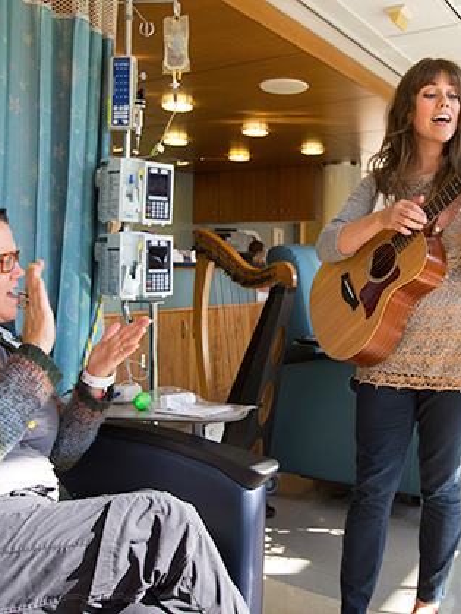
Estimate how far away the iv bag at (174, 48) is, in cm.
221.7
